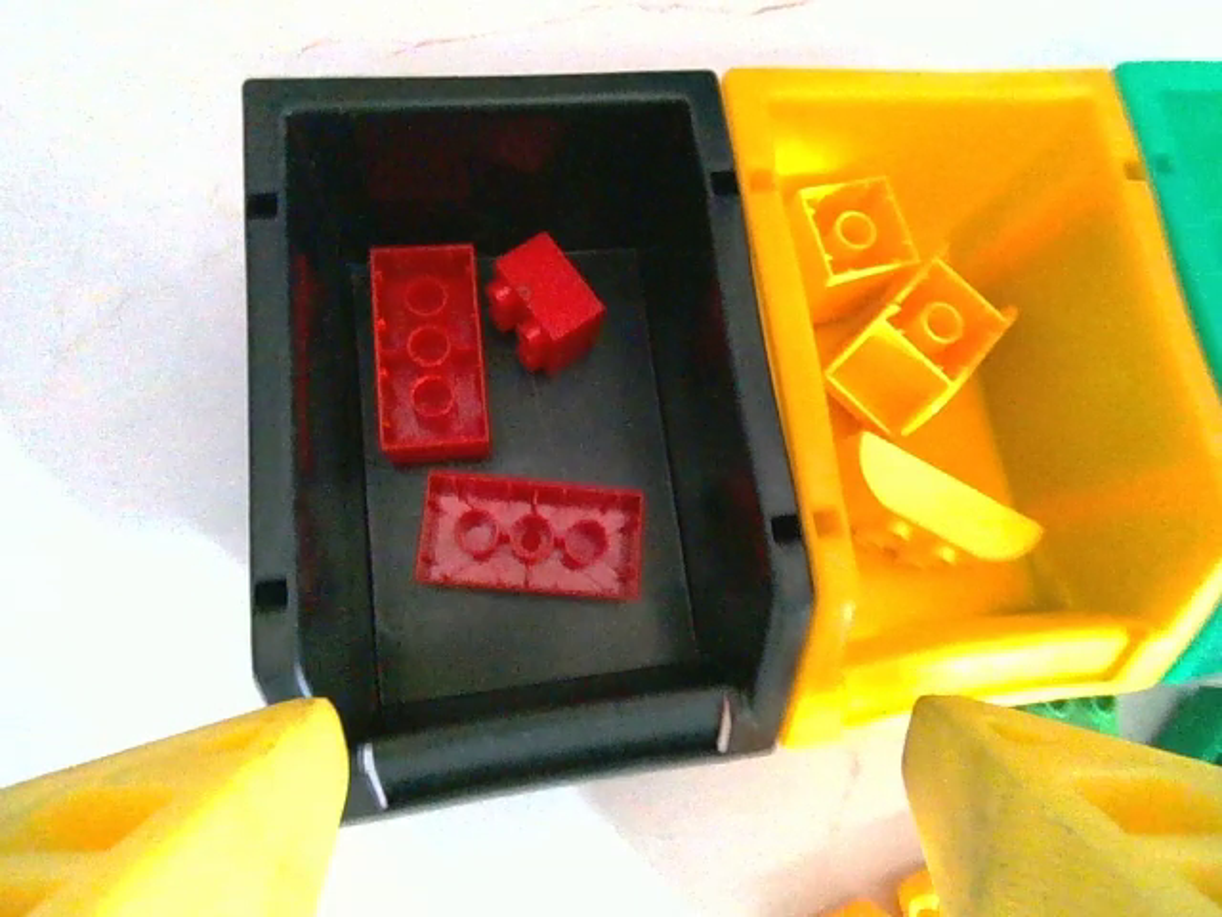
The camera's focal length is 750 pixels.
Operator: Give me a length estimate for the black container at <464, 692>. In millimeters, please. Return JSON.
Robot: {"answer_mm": 181}
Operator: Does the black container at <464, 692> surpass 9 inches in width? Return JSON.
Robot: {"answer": false}
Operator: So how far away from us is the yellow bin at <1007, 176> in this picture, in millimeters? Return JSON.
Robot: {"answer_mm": 244}
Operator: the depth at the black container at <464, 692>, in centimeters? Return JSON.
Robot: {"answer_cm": 22.5}
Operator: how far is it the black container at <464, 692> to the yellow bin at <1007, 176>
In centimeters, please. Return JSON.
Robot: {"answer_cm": 23.9}
